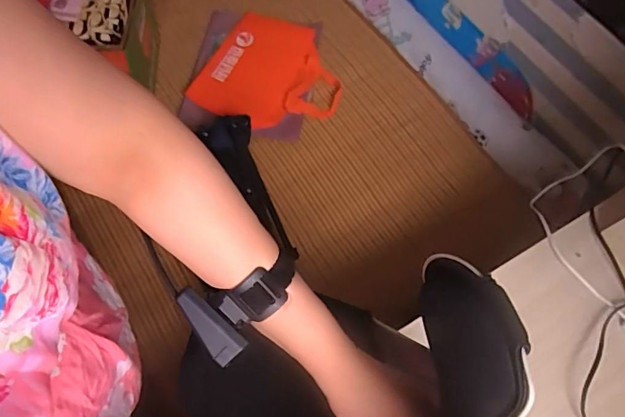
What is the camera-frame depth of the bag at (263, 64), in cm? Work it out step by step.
Edges: (185, 92), (342, 92)
Physical span parallel to the image plane ≈ 36.7 cm
Apparent span = 342 − 185 = 157 px
Focal length ≈ 460 px
Depth = focal length × physical span / apparent span = 460 × 36.7 / 157 = 107.5 cm
